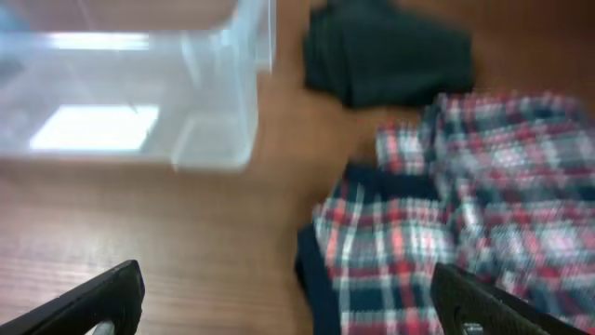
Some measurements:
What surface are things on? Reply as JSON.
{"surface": "brown wooden-looking surface"}

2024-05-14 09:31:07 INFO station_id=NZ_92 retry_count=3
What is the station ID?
NZ_92

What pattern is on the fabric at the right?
It has a plaid pattern in red, white and dark blue.

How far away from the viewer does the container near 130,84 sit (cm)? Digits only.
20.7

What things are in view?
There is a clear plastic container, a plaid cloth item, a dark folded cloth and the tips of a black gripper on a brown surface.

